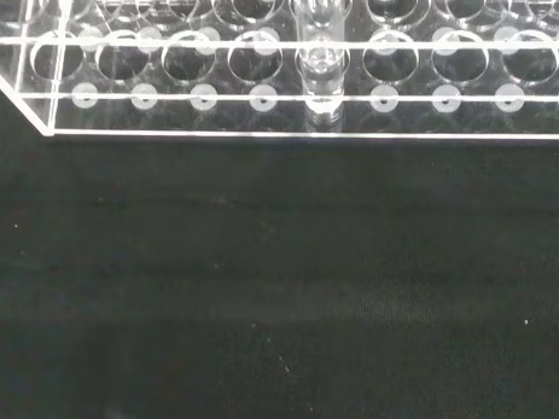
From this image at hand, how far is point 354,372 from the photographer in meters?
0.262

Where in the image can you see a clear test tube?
[319,29]

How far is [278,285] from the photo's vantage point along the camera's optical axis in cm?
27.4

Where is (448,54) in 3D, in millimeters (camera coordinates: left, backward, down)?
(-59, -262, -54)

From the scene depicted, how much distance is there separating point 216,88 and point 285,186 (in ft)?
0.152

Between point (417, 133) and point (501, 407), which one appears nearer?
point (501, 407)

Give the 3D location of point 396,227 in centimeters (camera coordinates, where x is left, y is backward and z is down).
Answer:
(-4.4, -27.9, 0.7)

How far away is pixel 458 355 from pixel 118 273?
0.423 feet

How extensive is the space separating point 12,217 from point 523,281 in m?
0.195

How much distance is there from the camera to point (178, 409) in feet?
0.860

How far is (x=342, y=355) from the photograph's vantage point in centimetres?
26.5

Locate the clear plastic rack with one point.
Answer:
(54, 114)

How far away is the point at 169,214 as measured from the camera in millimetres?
286

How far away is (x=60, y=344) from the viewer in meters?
0.272

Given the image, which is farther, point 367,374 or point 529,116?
point 529,116

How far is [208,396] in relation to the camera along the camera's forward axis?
0.862 feet

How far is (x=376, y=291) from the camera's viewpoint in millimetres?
271
